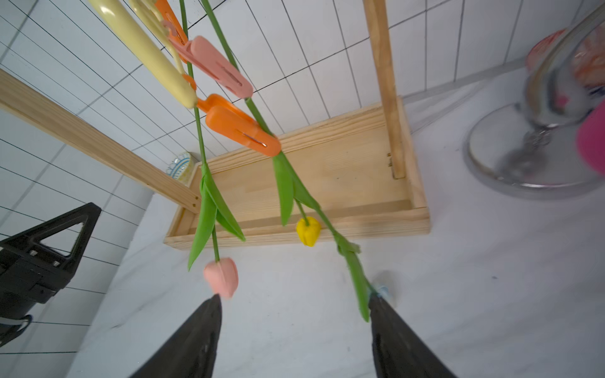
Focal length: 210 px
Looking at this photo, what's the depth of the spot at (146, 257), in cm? 62.7 centimetres
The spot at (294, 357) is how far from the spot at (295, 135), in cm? 39.5 centimetres
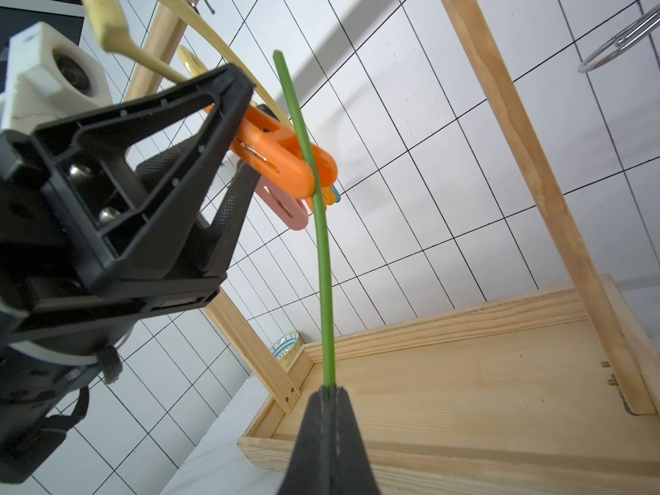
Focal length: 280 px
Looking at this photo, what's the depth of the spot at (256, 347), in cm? 55.6 centimetres
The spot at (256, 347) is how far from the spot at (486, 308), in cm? 42.1 centimetres
